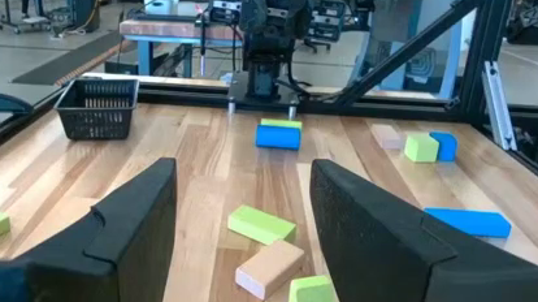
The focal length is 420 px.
fingertips to the green block at [255, 224] under 80 centimeters?
A) No
B) Yes
B) Yes

